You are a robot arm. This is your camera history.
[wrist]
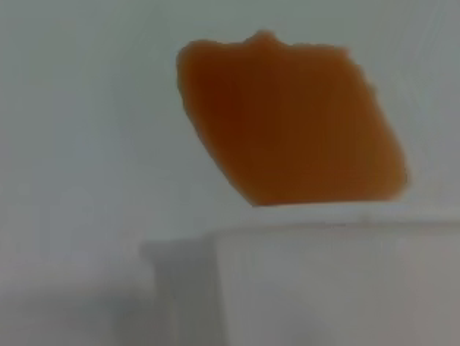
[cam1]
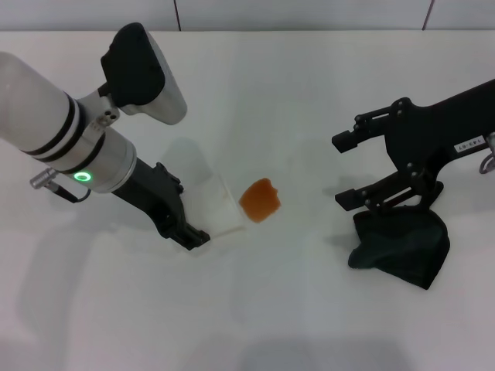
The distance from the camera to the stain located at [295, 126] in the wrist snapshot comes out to 0.235 m.
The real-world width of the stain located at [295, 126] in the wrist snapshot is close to 0.051 m.
